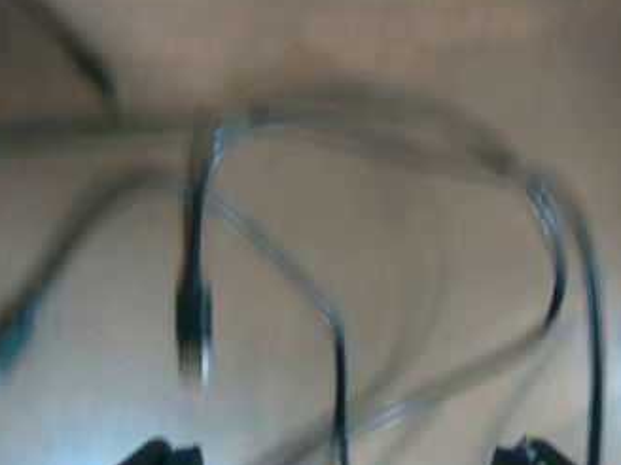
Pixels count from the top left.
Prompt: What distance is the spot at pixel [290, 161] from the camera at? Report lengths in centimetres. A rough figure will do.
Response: Approx. 31 cm.

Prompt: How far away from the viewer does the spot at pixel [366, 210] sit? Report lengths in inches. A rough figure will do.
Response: Approx. 13 in.

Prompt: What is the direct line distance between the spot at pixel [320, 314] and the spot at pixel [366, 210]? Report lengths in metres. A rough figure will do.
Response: Approx. 0.06 m.

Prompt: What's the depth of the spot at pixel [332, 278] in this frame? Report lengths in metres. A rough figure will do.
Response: Approx. 0.31 m.

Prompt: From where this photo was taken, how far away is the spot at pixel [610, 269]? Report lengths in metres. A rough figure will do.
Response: Approx. 0.40 m.

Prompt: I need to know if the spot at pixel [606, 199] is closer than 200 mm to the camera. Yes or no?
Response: No.

